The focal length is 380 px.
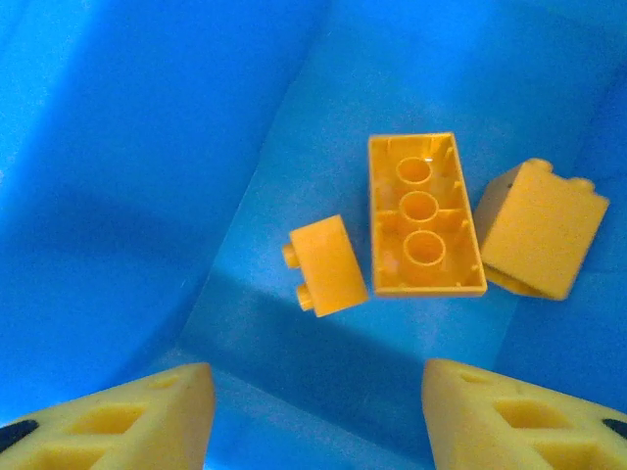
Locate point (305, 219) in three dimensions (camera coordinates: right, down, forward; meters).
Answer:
(-0.004, -0.007, 0.163)

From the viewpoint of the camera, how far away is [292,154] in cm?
16.6

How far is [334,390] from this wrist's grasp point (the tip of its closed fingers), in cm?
7.0

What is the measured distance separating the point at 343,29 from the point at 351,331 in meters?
0.131

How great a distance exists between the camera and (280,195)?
164 mm

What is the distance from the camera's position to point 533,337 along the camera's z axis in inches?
5.37

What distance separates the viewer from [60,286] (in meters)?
0.081

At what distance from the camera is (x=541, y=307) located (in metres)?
0.139

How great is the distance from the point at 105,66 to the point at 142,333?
0.291 ft

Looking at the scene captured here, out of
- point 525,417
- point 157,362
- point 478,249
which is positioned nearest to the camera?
point 525,417

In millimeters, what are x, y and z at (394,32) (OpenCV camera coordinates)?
(35, -89, 167)

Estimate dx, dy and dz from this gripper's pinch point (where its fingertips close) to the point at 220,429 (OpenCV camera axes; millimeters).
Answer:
(-34, 33, 41)

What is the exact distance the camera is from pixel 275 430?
14.5 centimetres

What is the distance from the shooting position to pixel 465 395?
0.234ft

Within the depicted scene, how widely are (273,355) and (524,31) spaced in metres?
0.176

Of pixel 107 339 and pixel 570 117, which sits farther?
pixel 570 117

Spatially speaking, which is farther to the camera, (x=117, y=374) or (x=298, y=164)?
(x=298, y=164)

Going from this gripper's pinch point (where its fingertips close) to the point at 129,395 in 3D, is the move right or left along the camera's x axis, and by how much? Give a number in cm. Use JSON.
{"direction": "left", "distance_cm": 3.7}

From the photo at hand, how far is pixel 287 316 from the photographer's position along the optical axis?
0.527ft

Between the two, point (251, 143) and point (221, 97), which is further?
point (251, 143)

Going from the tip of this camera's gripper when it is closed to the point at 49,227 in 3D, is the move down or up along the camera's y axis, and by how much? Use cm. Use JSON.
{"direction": "up", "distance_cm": 3.7}

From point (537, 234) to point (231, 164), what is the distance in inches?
4.26

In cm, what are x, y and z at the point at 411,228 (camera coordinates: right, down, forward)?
(3.3, -0.2, 12.9)

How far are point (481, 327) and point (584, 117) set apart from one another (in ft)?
0.325

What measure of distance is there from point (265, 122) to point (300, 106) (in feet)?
0.065

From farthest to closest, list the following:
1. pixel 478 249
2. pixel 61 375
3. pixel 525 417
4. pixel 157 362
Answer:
1. pixel 157 362
2. pixel 478 249
3. pixel 61 375
4. pixel 525 417

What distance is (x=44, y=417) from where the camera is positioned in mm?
66
